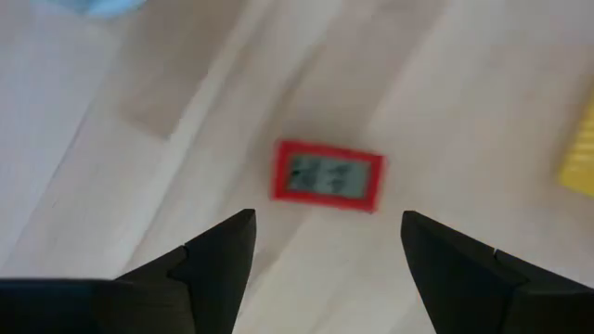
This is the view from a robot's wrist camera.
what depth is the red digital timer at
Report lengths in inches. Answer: 7 in
